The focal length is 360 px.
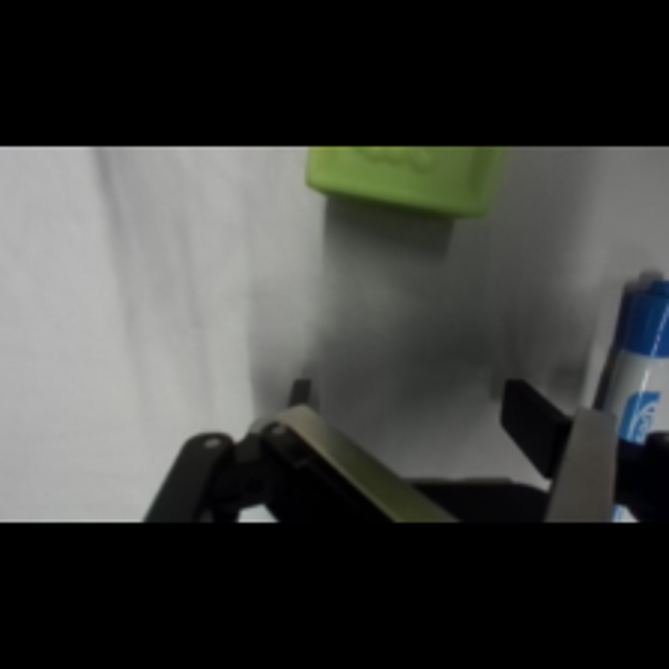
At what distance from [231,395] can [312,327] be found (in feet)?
0.184

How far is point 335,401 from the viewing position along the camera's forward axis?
7.04 inches

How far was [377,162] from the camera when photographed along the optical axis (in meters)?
0.101

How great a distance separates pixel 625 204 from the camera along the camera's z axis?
5.59 inches

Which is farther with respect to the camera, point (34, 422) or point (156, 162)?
point (34, 422)

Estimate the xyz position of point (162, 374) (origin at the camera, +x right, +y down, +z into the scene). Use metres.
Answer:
(-0.088, 0.018, 0.184)

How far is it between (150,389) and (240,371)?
1.98 inches

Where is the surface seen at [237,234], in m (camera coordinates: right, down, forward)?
(-0.044, -0.047, 0.161)

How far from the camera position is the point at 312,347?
0.172 metres

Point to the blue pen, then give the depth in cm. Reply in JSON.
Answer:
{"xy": [646, 359], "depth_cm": 14.9}

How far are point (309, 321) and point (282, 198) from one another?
0.055 metres

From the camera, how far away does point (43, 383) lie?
0.193 metres

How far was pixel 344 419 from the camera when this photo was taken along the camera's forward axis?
0.181 m

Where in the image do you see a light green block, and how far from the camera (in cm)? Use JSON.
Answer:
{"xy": [404, 177], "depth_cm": 10.2}

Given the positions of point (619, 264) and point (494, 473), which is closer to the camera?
point (619, 264)

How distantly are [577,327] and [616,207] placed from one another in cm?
4.9

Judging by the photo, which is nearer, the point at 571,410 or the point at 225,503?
the point at 225,503

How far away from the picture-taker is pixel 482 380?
168 mm

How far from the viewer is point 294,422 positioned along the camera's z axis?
0.105 metres
